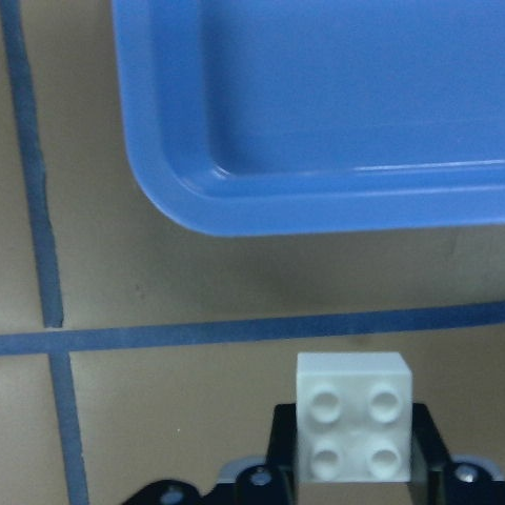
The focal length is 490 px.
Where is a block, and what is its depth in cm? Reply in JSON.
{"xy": [352, 395], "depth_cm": 14.1}
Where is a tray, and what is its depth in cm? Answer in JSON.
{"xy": [280, 116], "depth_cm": 21.2}
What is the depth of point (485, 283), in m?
0.218
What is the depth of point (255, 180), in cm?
21.3
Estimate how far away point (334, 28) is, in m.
0.207
